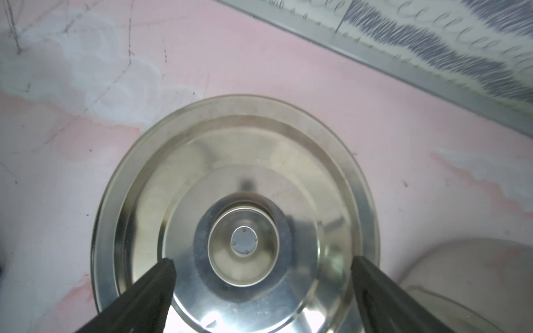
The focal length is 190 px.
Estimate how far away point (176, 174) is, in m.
0.177
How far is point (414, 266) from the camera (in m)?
0.184
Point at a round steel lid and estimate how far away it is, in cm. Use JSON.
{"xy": [237, 193], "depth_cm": 17.4}
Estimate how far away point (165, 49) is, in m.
0.195
